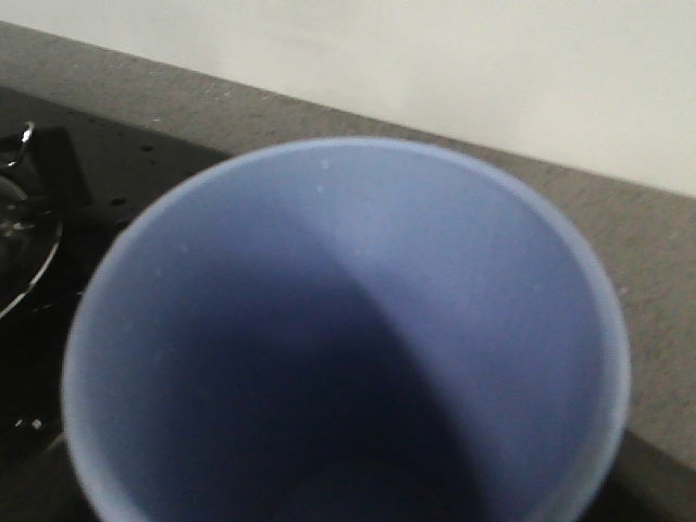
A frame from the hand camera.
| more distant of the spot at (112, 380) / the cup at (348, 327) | The cup at (348, 327). |
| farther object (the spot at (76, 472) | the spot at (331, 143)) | The spot at (331, 143). |
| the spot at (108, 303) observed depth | 9 centimeters. |
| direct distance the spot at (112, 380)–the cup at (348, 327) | 7 centimeters. |
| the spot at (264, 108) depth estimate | 43 centimeters. |
